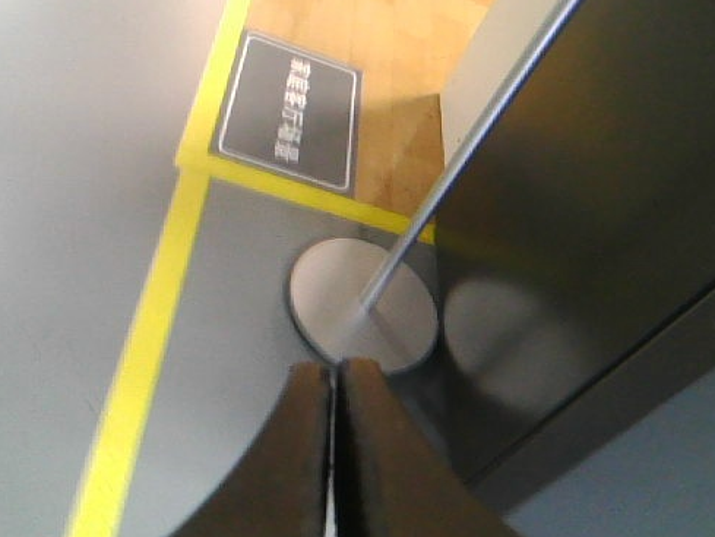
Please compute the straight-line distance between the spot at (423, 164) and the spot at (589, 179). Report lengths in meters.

0.667

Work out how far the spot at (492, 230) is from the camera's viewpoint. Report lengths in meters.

1.196

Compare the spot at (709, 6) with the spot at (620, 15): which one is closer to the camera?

spot at (709, 6)

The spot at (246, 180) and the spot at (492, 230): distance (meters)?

0.486

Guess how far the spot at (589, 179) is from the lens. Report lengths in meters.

0.944

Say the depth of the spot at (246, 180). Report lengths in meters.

1.381

